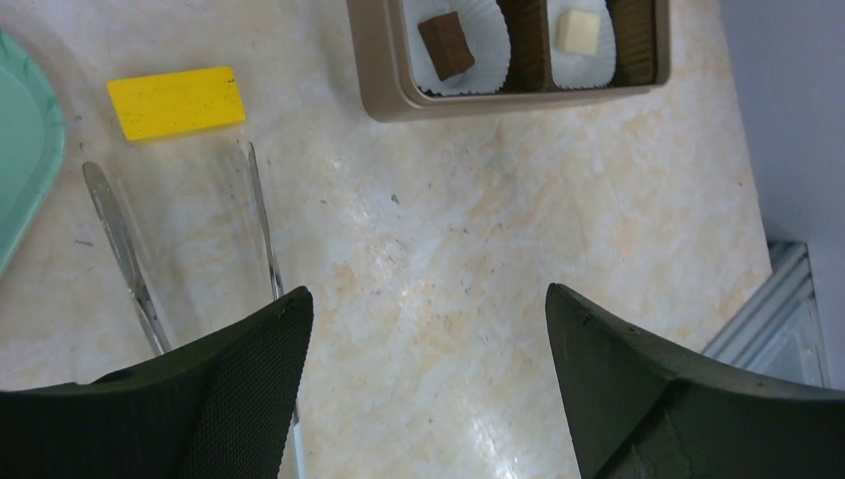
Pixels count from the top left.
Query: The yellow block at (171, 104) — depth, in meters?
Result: It's roughly 0.186 meters from the lens.
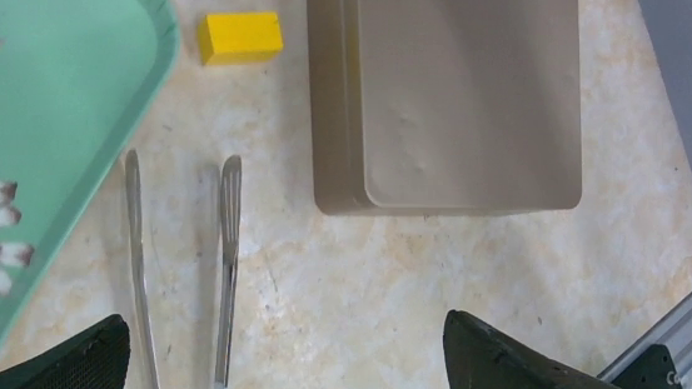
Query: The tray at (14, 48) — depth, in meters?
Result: It's roughly 0.311 meters from the lens.
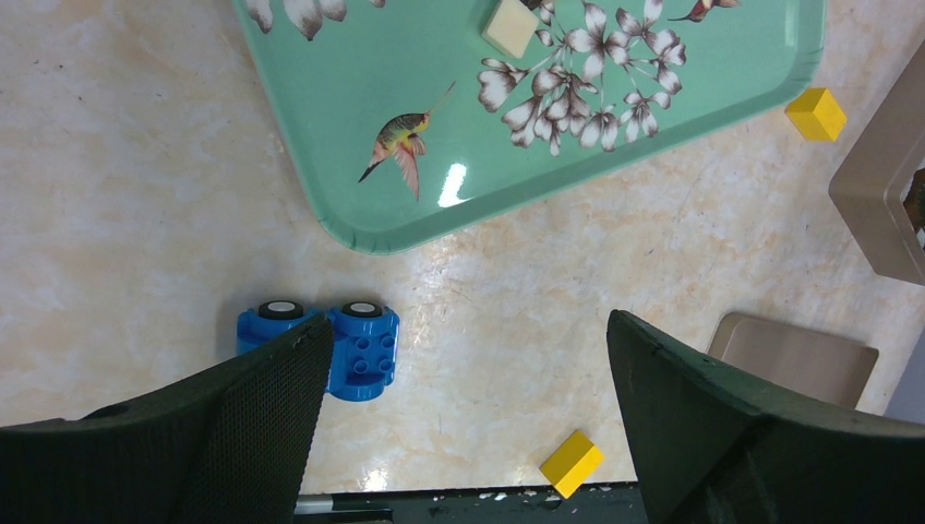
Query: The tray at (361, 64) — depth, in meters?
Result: It's roughly 0.266 meters from the lens.
